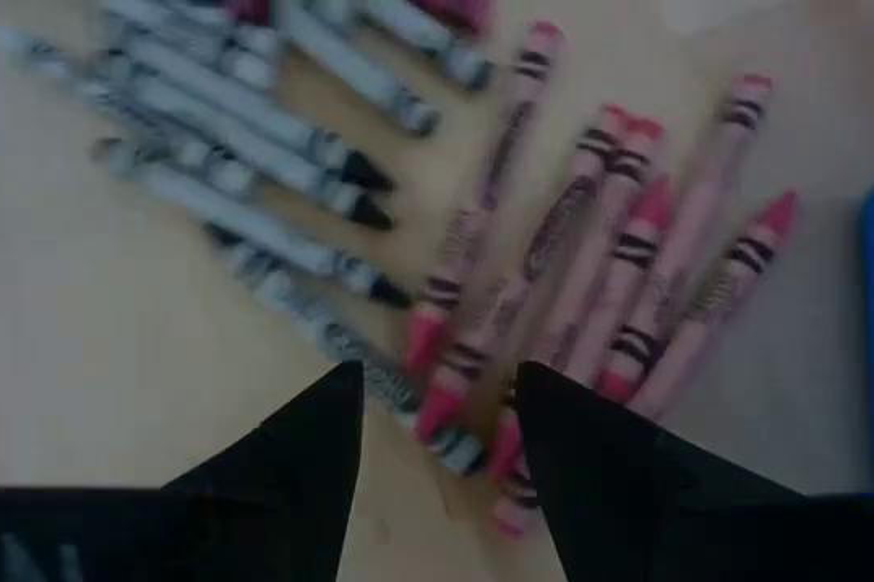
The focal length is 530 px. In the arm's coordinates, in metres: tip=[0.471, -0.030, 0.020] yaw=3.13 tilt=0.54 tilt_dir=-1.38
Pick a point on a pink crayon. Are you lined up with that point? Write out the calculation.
Pink crayon: pixel (464, 237)
Going straight down, the gripper lands at: (448, 388)
Error right in the image ≈ 0.005 m
Error up in the image ≈ 0.036 m
Image right, in the arm's axes = (cos(yaw), sin(yaw)) = (cos(3.13), sin(3.13)) = (-1.000, 0.012)
Image up, in the arm's axes = (-sin(yaw), cos(yaw)) = (-0.012, -1.000)
Move = error right * image right + error up * image up = 0.005 * (-1.000, 0.012) + 0.036 * (-0.012, -1.000) = (-0.005, -0.036) m
New position = tip + move = (0.471, -0.030) + (-0.005, -0.036) = (0.466, -0.066) m
Distance to move = sqrt((-0.005)^2 + (-0.036)^2) = 0.036 m
Lined up (within 0.02 m)? 0.036 >= 0.02, so no
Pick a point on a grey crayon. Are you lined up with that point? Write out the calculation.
Grey crayon: pixel (367, 78)
Going straight down, the gripper lands at: (448, 388)
Error right in the image ≈ -0.019 m
Error up in the image ≈ 0.077 m
Image right, in the arm's axes = (cos(yaw), sin(yaw)) = (cos(3.13), sin(3.13)) = (-1.000, 0.012)
Image up, in the arm's axes = (-sin(yaw), cos(yaw)) = (-0.012, -1.000)
Move = error right * image right + error up * image up = -0.019 * (-1.000, 0.012) + 0.077 * (-0.012, -1.000) = (0.018, -0.077) m
New position = tip + move = (0.471, -0.030) + (0.018, -0.077) = (0.489, -0.107) m
Distance to move = sqrt(0.018^2 + (-0.077)^2) = 0.079 m
Lined up (within 0.02 m)? 0.079 >= 0.02, so no
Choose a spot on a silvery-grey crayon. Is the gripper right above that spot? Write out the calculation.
Silvery-grey crayon: pixel (140, 162)
Going straight down, the gripper lands at: (448, 388)
Error right in the image ≈ -0.079 m
Error up in the image ≈ 0.057 m
Image right, in the arm's axes = (cos(yaw), sin(yaw)) = (cos(3.13), sin(3.13)) = (-1.000, 0.012)
Image up, in the arm's axes = (-sin(yaw), cos(yaw)) = (-0.012, -1.000)
Move = error right * image right + error up * image up = -0.079 * (-1.000, 0.012) + 0.057 * (-0.012, -1.000) = (0.078, -0.058) m
New position = tip + move = (0.471, -0.030) + (0.078, -0.058) = (0.549, -0.088) m
Distance to move = sqrt(0.078^2 + (-0.058)^2) = 0.097 m
Lined up (within 0.02 m)? 0.097 >= 0.02, so no
